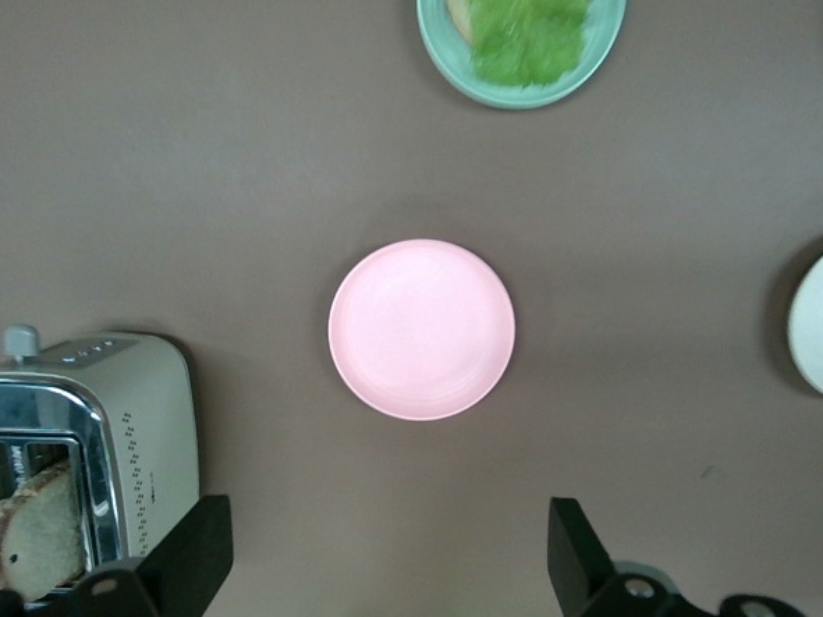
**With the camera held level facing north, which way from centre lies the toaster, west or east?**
West.

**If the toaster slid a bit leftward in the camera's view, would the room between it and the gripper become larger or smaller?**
Larger.

